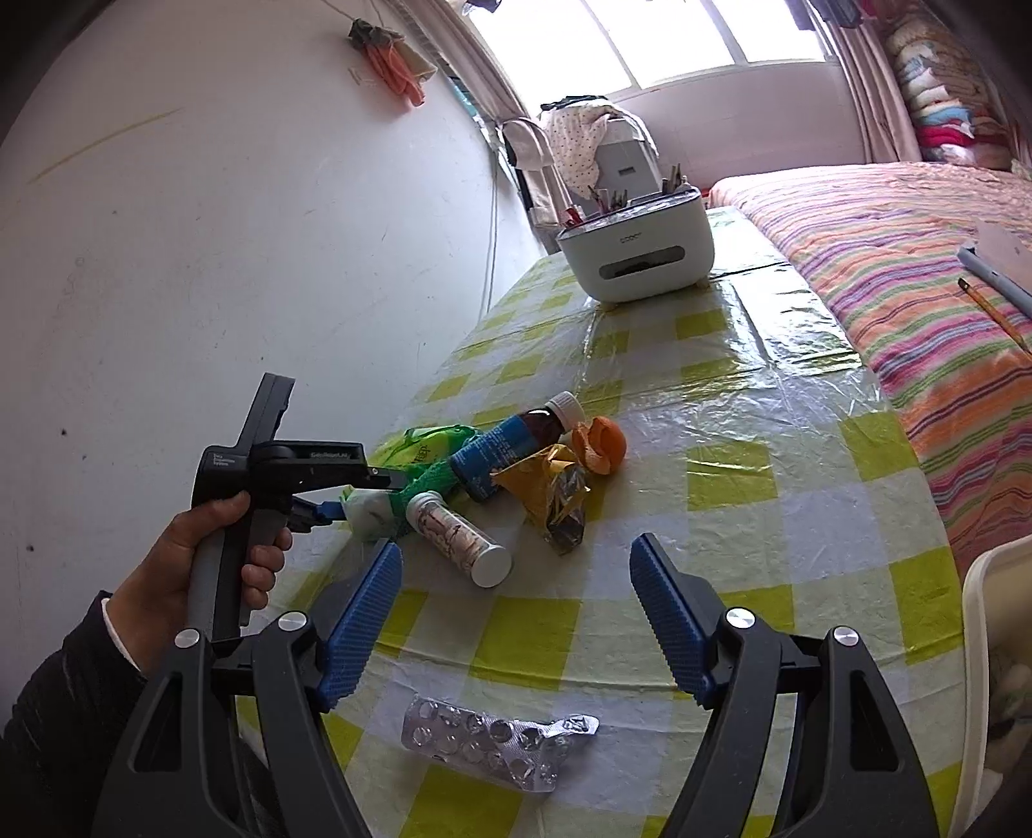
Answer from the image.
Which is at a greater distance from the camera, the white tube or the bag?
bag
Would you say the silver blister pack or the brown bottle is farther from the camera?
brown bottle
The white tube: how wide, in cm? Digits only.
2.8
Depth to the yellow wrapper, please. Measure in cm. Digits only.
21.9
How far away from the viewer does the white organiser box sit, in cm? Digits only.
43.4
